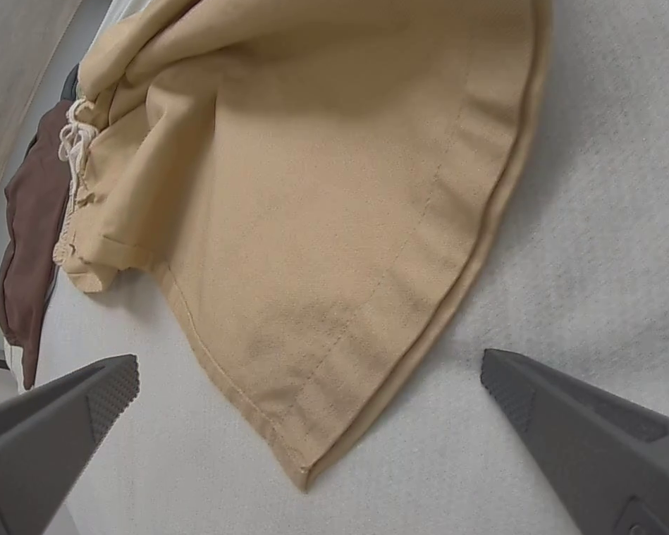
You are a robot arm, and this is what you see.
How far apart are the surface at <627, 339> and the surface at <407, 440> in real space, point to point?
It comes to 0.056 metres.

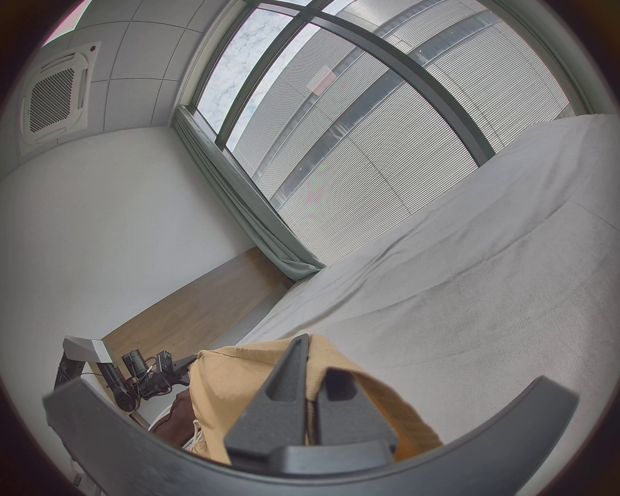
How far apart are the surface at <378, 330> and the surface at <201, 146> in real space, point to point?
It comes to 1.911 metres.

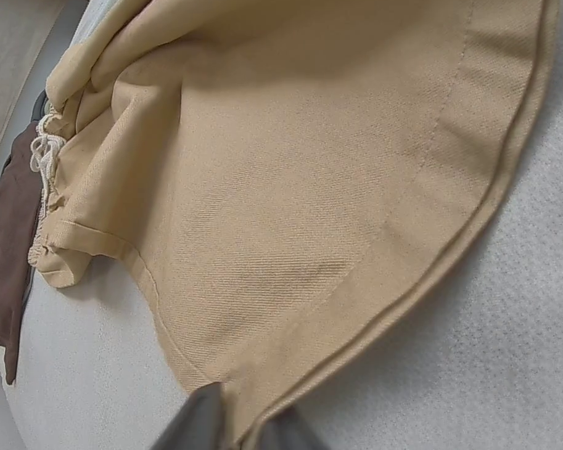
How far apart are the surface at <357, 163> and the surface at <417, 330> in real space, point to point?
It comes to 0.047 metres.

